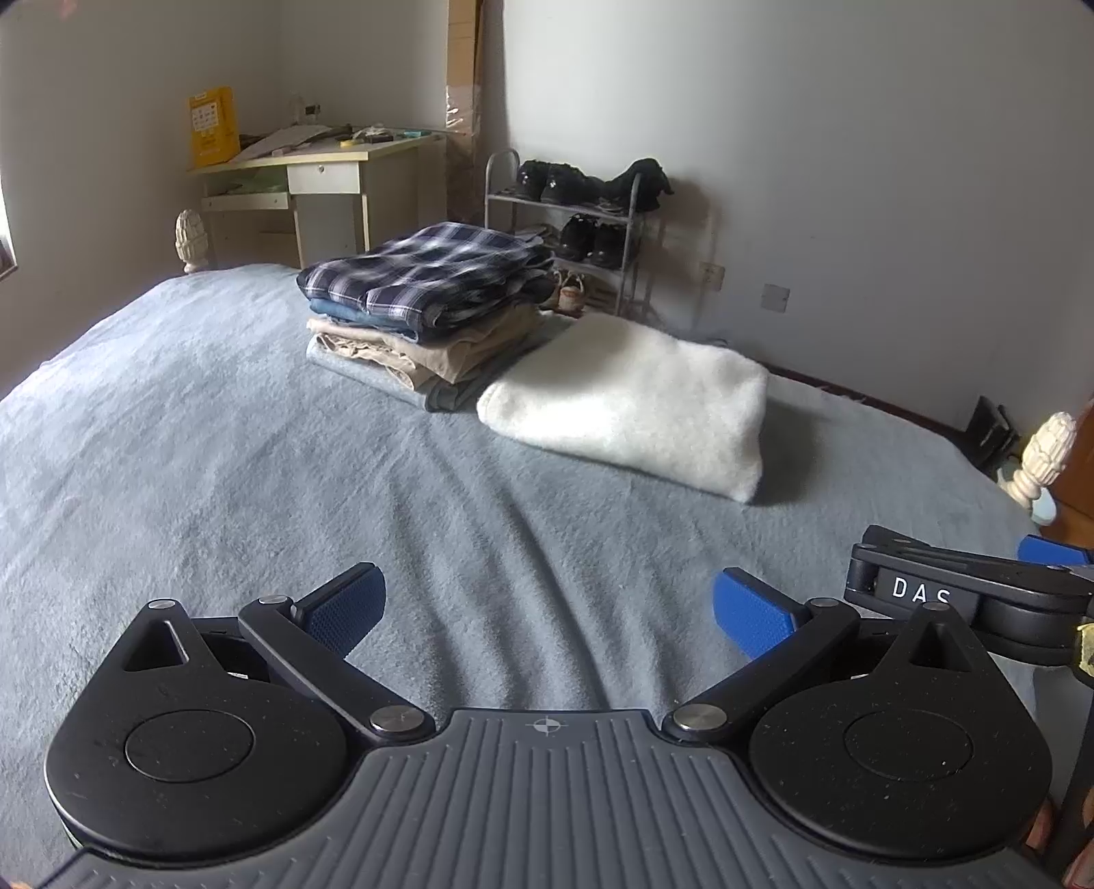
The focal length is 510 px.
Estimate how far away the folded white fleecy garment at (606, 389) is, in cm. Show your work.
Real size ~ 28.4 cm
Endpoints: (514, 365), (759, 431)
Size in the image = sqrt((759 - 514)**2 + (431 - 365)**2) = 254 px
Depth = focal length * real size / size in the image = 510 * 28.4 / 254 = 57.0 cm
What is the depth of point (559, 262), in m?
1.528
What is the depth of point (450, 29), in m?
1.222
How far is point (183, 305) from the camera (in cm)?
77.7
